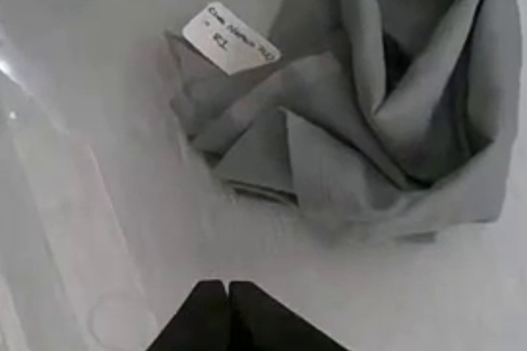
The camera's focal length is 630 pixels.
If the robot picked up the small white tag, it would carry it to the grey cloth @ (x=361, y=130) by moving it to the right in the frame.
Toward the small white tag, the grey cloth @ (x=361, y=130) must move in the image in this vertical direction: up.
